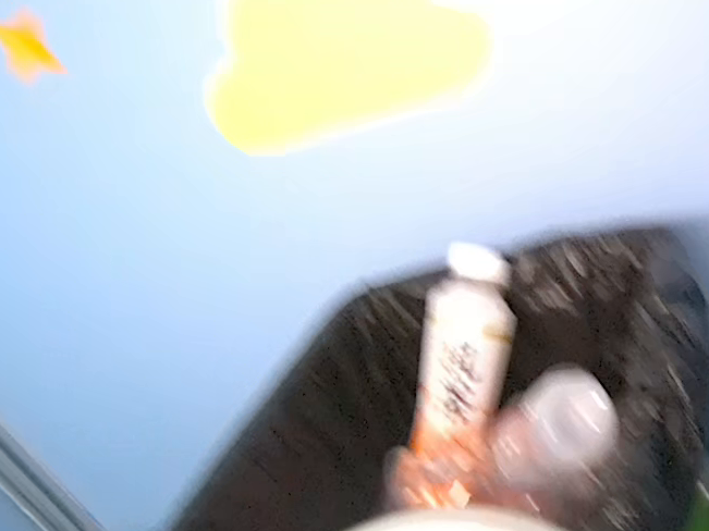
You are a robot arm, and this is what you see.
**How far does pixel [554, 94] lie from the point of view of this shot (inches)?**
22.1 inches

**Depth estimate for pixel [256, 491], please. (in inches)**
20.2 inches

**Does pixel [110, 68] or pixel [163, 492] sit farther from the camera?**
Pixel [163, 492]

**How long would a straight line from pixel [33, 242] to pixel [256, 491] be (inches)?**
16.2 inches

